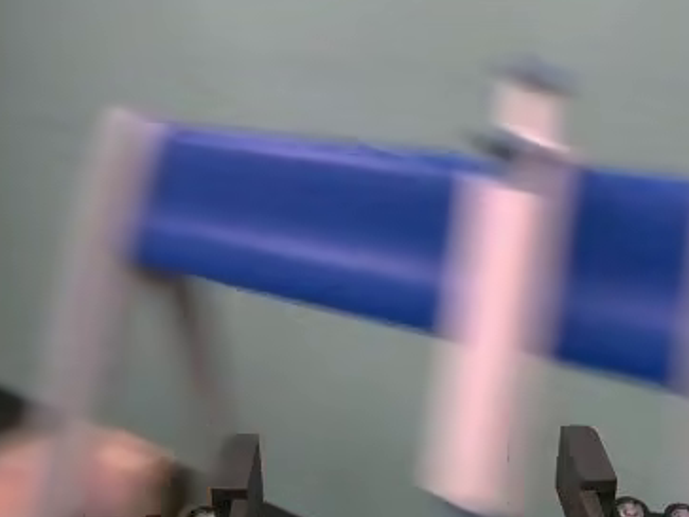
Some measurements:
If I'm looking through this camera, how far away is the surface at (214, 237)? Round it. 33 cm.
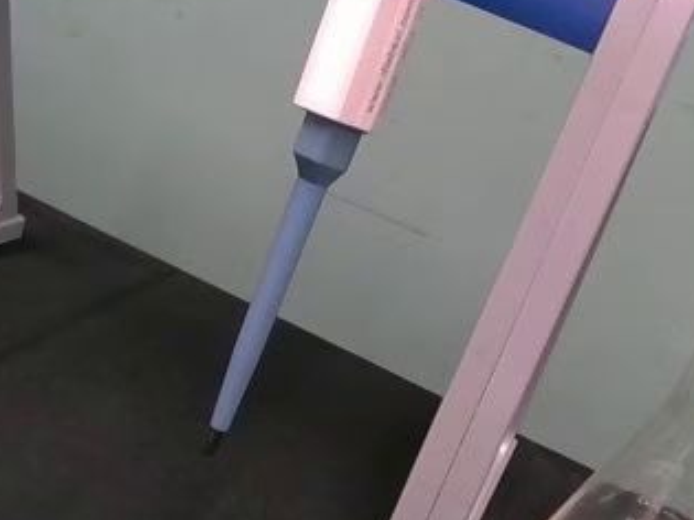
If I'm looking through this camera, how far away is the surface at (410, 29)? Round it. 25 cm.
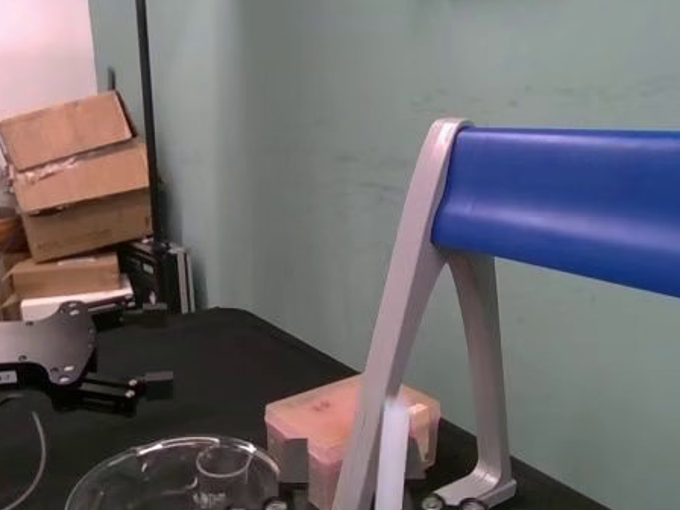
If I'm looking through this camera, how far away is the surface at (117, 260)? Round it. 173 cm.
